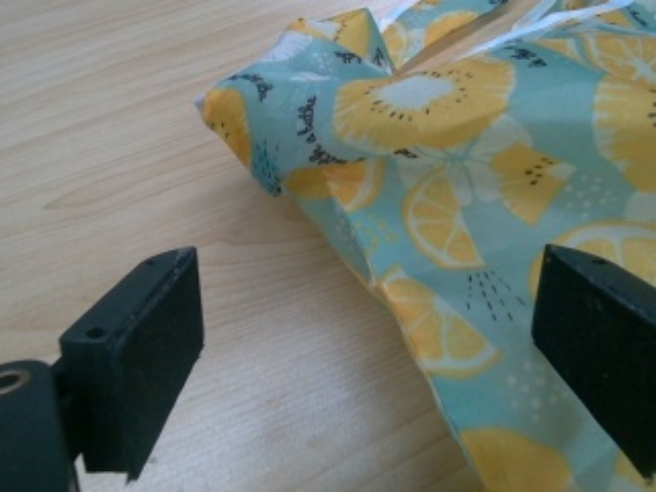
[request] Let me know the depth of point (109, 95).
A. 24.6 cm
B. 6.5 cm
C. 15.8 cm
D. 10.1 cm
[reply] A
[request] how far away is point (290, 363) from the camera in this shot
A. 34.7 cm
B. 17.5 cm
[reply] B
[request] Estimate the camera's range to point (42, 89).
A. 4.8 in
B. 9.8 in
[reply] B
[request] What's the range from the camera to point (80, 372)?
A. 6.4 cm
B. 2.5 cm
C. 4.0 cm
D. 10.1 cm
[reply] A
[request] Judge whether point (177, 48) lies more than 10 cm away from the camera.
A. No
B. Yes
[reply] B
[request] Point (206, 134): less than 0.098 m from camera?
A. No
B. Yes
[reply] A
